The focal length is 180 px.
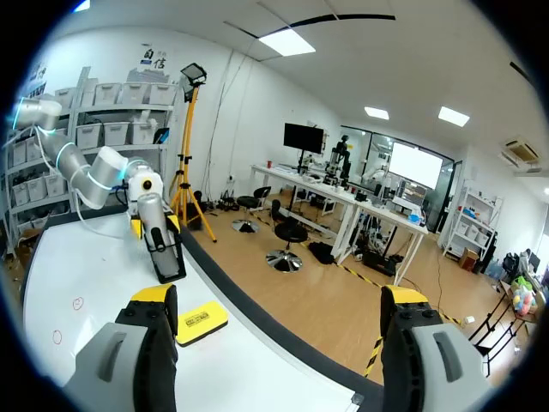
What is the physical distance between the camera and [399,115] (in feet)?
10.26

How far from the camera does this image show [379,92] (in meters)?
2.50

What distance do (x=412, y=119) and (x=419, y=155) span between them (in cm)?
266.3

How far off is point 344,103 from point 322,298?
4.46 meters

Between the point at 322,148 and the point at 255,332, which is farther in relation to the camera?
the point at 322,148

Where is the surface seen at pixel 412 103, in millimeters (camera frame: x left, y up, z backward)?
(-2508, 2007, -2262)

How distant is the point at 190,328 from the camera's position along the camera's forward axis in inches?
8.89

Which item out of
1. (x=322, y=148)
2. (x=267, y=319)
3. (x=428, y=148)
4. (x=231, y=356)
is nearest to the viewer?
(x=231, y=356)

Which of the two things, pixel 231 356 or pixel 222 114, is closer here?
pixel 231 356

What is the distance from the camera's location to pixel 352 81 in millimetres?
2488

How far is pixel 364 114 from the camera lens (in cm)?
411.6

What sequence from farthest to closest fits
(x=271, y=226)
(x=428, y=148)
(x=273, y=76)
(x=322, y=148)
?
(x=428, y=148), (x=273, y=76), (x=271, y=226), (x=322, y=148)

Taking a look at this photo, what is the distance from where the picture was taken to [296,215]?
278.0 centimetres

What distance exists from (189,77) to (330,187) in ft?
6.57

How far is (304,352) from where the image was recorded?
251 millimetres

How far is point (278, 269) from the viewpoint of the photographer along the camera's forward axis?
1684 mm

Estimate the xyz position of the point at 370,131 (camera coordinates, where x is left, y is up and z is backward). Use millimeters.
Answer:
(-2894, 2486, -4843)

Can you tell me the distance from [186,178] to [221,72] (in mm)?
1792

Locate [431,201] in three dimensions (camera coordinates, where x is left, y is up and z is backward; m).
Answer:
(-4.347, 0.251, -3.819)

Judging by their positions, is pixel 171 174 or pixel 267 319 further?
pixel 171 174

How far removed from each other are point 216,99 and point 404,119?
412.9 cm

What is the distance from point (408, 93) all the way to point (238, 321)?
11.871 feet

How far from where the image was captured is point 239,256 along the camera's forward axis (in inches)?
69.15
